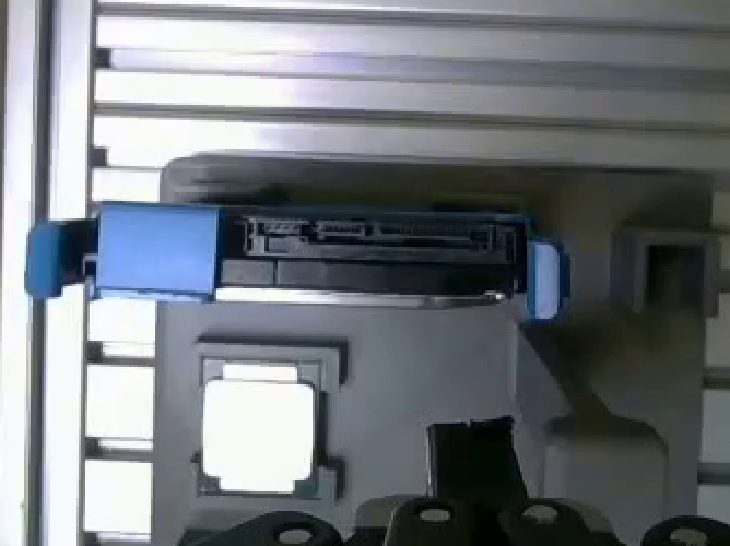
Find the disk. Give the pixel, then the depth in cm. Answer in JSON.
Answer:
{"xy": [357, 247], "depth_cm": 19.2}

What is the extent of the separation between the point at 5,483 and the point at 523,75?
26.8cm

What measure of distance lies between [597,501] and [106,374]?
8.74 inches

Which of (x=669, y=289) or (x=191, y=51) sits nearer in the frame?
(x=669, y=289)

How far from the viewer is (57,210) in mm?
354

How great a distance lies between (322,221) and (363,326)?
0.154 m

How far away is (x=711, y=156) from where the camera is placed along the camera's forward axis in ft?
1.101

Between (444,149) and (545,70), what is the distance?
51 millimetres

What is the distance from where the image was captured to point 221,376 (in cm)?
33.8

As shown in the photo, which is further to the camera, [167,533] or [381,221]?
[167,533]

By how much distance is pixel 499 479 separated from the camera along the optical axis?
0.487 ft

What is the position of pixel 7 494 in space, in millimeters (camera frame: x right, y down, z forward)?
(-146, 90, 368)

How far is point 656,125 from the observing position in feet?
1.101

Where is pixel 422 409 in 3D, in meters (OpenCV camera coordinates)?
(0.023, 0.053, 0.346)

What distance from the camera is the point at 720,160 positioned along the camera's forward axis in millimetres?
336

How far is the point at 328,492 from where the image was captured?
1.135 ft

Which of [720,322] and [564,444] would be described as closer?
[564,444]

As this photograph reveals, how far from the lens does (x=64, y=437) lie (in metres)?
0.363
